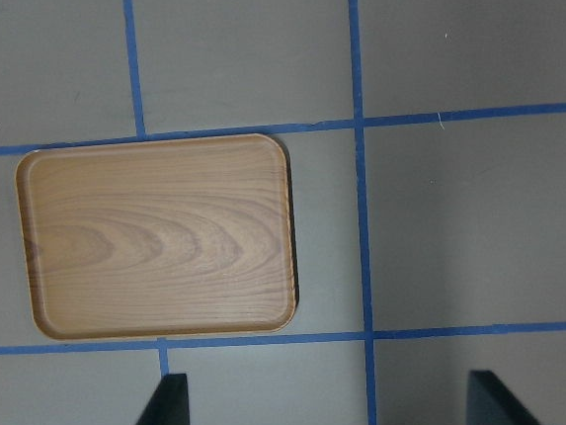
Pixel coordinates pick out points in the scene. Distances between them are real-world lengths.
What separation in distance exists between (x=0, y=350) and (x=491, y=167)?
0.62 meters

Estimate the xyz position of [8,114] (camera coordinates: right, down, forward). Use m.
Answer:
(-0.315, -0.113, 0.529)

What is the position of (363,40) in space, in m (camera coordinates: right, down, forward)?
(0.086, -0.185, 0.490)

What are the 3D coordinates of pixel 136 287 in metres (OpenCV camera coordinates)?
(-0.171, 0.088, 0.538)

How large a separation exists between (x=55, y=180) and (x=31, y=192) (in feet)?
0.11

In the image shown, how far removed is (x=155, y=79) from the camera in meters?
0.51

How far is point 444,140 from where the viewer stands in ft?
1.62

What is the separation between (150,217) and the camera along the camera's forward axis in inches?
20.76

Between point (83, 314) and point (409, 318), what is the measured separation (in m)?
0.38

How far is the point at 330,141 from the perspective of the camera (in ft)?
1.65

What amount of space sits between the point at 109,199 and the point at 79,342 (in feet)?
0.59

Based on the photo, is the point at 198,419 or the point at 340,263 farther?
the point at 198,419

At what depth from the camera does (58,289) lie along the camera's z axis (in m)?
0.55

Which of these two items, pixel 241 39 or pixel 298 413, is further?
pixel 298 413

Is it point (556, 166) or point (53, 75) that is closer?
point (556, 166)

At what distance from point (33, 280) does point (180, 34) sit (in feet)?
1.09

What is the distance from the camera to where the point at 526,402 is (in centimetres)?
51.9

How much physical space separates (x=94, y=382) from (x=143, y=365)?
6.7 centimetres

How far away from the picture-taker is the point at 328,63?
495mm

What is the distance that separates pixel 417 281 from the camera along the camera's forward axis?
1.683ft

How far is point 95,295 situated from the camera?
1.780 feet
